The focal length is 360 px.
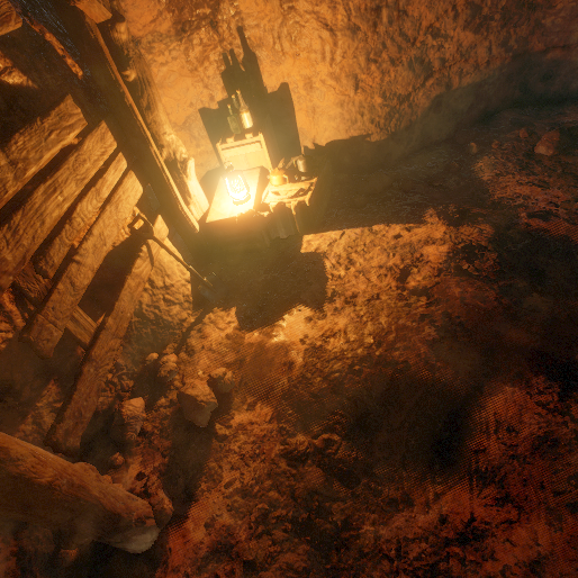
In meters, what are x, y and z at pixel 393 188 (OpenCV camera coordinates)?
(1.32, -1.28, 4.80)

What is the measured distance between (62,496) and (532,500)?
111 inches

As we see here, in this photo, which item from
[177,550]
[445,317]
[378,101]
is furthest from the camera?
[378,101]

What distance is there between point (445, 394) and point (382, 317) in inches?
32.7

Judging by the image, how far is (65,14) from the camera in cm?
279

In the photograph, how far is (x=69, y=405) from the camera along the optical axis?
91.9 inches

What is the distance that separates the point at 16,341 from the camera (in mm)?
2718

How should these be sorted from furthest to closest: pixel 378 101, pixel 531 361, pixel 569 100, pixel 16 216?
pixel 569 100, pixel 378 101, pixel 531 361, pixel 16 216

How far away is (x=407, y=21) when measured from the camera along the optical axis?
4459mm

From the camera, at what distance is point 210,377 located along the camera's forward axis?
134 inches

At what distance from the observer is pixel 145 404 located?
11.3ft

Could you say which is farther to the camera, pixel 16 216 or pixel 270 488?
pixel 270 488

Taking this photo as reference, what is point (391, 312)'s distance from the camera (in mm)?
3409

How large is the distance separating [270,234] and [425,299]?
217 cm

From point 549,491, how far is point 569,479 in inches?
5.6

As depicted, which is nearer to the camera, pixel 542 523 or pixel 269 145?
pixel 542 523

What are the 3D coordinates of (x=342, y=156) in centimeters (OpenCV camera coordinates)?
(73, -184, 520)

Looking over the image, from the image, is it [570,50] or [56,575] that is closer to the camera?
[56,575]

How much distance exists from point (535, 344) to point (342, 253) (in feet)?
6.47

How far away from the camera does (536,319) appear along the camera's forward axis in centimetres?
310

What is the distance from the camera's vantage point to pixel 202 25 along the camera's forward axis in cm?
457

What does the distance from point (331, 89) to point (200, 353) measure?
372cm

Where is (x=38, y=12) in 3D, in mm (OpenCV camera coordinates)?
(-2204, -2414, 3082)
